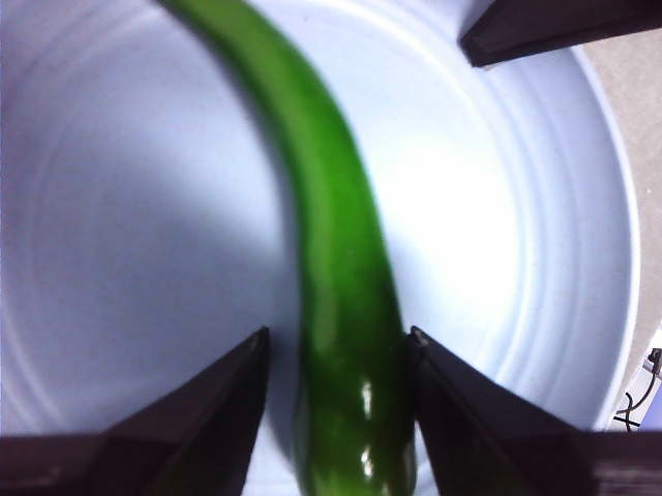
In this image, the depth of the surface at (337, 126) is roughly 14.6 cm.
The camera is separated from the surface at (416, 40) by 18.1 cm.
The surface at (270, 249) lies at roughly 15.6 cm from the camera.
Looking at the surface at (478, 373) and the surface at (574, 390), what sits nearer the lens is the surface at (478, 373).
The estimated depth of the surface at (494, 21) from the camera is 18.2 cm.
